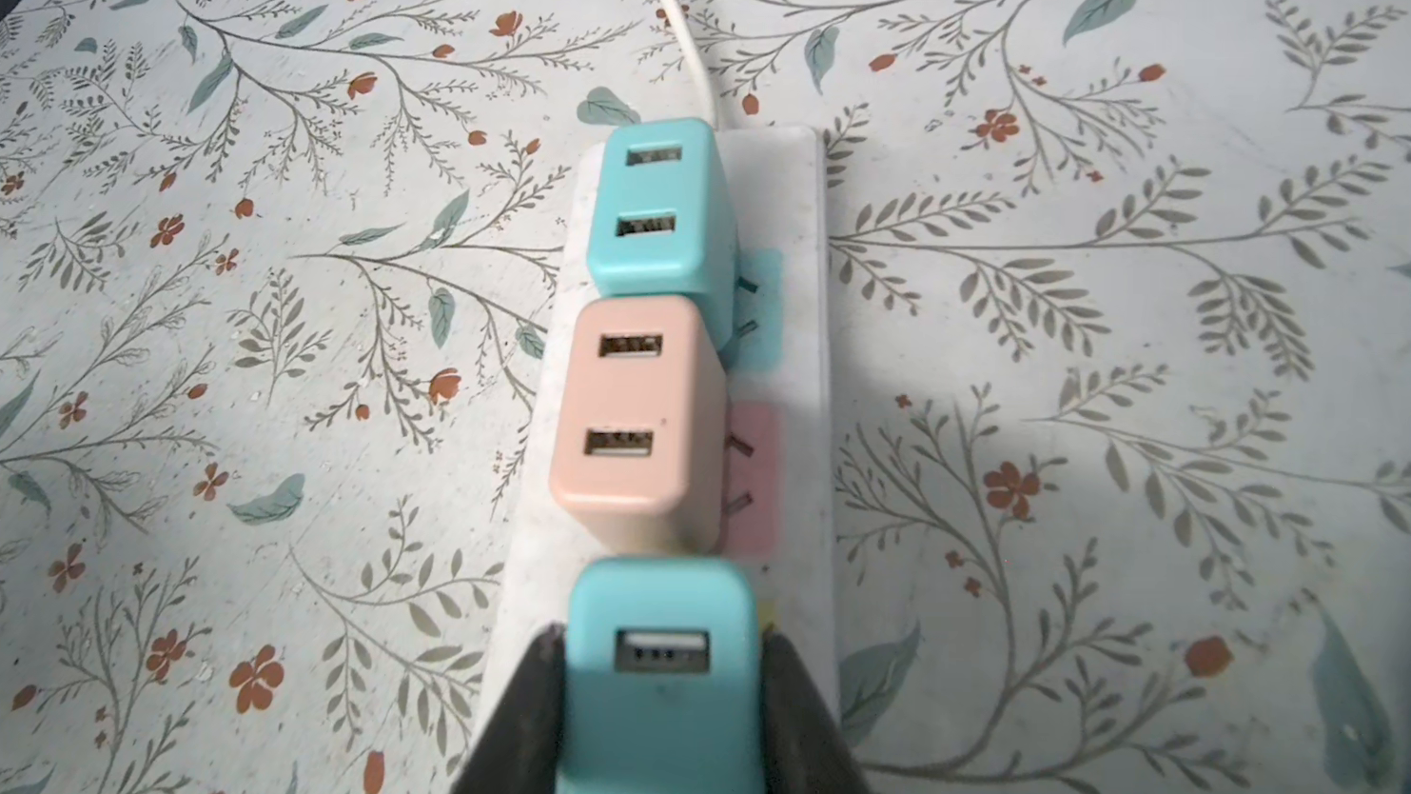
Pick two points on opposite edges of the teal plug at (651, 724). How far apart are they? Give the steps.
Actual size ≈ 2.5 cm
Edge pixels: (562, 724), (761, 724)
Size in the image = 761 − 562 = 199 px
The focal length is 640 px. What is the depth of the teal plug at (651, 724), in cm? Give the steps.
Depth = focal length × actual size ÷ size in the image = 640 × 2.5 ÷ 199 = 8.0 cm
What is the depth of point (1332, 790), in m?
0.127
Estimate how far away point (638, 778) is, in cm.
7.9
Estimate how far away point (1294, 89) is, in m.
0.196
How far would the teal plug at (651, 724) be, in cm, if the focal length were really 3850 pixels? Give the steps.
Depth = focal length × actual size ÷ size in the image = 3850 × 2.5 ÷ 199 = 48.4 cm
